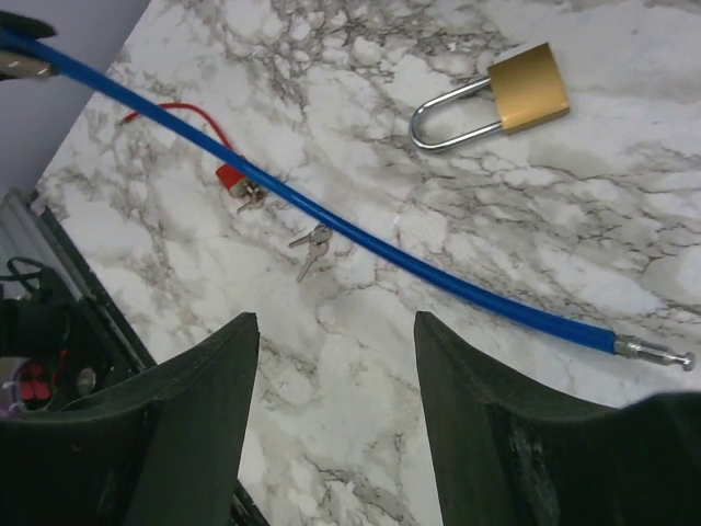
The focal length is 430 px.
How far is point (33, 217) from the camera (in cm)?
61.2
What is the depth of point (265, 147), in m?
0.429
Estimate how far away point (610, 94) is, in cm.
29.4
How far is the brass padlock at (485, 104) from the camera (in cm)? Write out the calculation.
Physical size: about 11.4 cm
Opposite edges: (410, 133), (559, 77)
Size in the image = sqrt((559 - 410)^2 + (133 - 77)^2) = 159 px
Distance from the camera = focal length * physical size / size in the image = 430 * 11.4 / 159 = 30.8 cm
